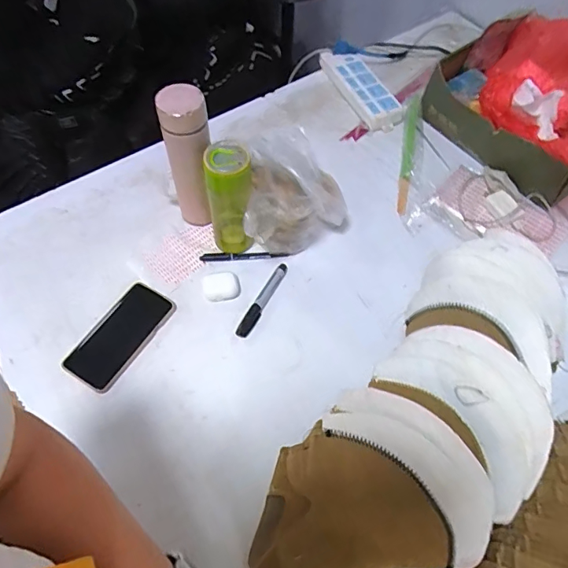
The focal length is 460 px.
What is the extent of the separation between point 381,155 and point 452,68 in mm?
224

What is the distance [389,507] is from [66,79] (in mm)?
1509

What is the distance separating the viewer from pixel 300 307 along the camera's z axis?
0.710 meters

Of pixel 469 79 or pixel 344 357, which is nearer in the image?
pixel 344 357

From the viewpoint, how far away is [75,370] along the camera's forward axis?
64.8cm

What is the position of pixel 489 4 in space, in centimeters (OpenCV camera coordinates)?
(62.2, -84.5, 139.5)

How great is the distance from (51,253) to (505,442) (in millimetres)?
697

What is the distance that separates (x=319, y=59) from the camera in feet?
3.337

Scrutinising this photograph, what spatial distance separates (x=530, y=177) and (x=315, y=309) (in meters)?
0.459

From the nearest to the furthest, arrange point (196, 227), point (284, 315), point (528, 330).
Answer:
1. point (528, 330)
2. point (284, 315)
3. point (196, 227)

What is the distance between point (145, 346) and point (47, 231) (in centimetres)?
28.9

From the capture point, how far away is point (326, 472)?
46.6 centimetres

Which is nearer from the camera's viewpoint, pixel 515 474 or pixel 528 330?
pixel 515 474

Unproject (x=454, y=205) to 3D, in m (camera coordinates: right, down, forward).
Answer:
(0.301, -0.139, 0.816)

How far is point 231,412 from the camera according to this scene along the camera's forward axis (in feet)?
2.056

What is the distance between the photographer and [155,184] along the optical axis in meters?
0.840

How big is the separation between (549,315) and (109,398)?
1.803 feet

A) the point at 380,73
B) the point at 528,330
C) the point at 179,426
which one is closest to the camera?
the point at 528,330

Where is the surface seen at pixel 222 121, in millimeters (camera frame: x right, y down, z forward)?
(-125, -330, 938)

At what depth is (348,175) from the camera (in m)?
0.873

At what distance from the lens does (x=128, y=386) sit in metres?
0.635

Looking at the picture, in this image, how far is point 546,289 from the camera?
0.491 metres

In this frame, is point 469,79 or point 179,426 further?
point 469,79
